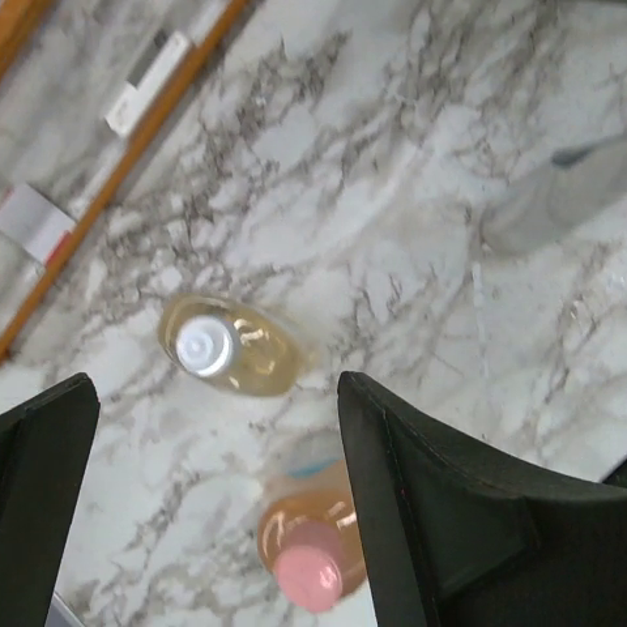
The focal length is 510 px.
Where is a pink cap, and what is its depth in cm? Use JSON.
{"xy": [307, 567], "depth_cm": 22.4}
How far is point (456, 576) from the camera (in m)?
0.07
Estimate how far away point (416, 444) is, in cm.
9.0
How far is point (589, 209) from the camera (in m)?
0.38
